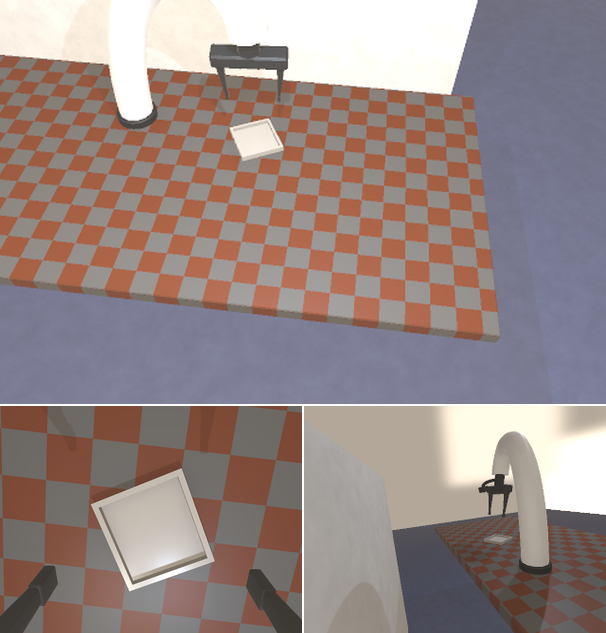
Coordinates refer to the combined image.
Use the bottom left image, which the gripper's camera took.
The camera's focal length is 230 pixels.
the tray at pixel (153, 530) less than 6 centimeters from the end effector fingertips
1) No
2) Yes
1) No
